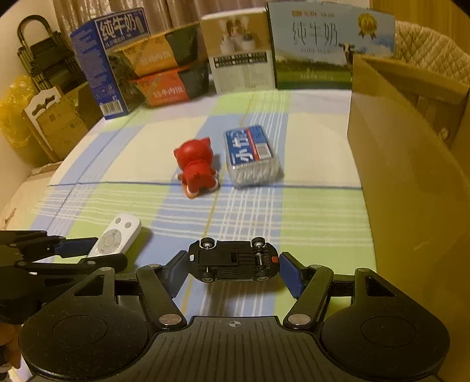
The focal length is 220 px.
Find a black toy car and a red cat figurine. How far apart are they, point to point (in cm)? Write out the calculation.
Black toy car: pixel (224, 260), depth ≈ 13.0 cm
Red cat figurine: pixel (194, 155), depth ≈ 24.1 cm
Gap in the image plane ≈ 9.6 cm
Depth gap = 24.1 - 13.0 = 11.1 cm
Straight-line distance = sqrt(gap in the image plane^2 + depth gap^2) = sqrt(9.6^2 + 11.1^2) = 14.7 cm
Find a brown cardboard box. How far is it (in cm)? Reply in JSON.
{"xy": [413, 177], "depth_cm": 9.9}
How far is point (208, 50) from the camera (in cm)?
35.6
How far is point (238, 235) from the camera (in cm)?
21.0
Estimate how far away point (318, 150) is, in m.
0.268
